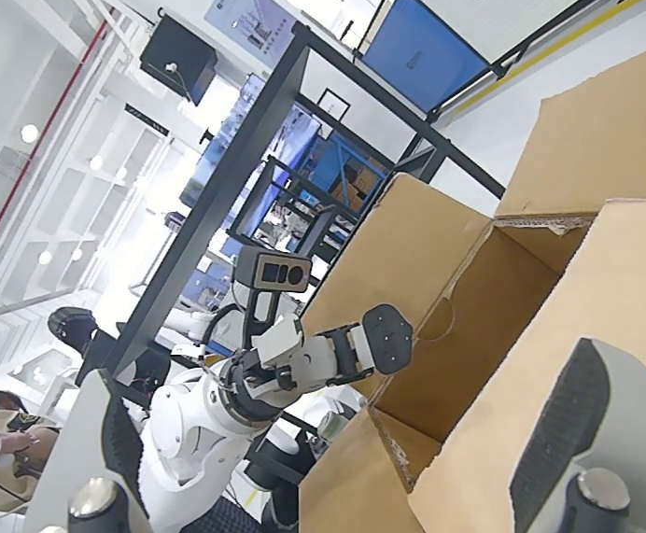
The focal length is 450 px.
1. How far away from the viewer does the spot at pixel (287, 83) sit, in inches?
approximately 38.2 inches
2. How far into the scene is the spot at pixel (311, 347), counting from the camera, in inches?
approximately 14.7 inches
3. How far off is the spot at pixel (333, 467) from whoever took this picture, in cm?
approximately 42.8 centimetres
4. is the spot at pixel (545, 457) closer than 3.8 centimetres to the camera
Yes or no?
no
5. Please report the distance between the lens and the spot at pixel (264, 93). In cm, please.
approximately 92.3 centimetres
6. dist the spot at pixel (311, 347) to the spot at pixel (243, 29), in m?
approximately 3.936 metres
